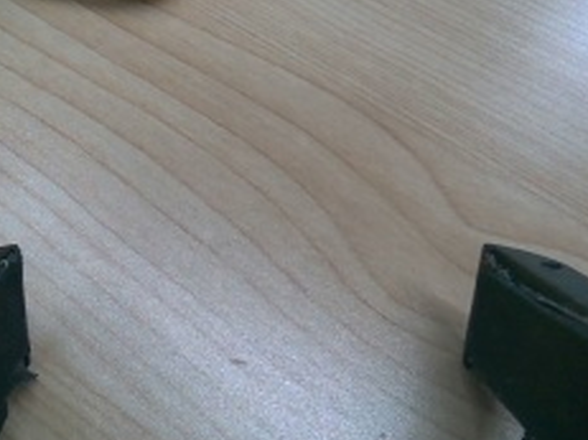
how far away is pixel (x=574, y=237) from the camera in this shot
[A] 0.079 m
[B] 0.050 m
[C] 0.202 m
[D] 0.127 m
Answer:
[D] 0.127 m
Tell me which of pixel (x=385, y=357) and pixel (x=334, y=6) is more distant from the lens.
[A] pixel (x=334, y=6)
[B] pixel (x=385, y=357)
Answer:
[A] pixel (x=334, y=6)
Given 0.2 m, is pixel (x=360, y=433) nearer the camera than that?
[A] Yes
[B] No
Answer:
[A] Yes
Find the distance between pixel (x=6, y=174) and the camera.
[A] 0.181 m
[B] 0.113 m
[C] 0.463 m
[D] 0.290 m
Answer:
[B] 0.113 m
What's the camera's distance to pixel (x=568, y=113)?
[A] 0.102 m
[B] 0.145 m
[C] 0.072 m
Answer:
[B] 0.145 m
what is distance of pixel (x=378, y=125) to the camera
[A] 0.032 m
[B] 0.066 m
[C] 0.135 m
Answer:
[C] 0.135 m
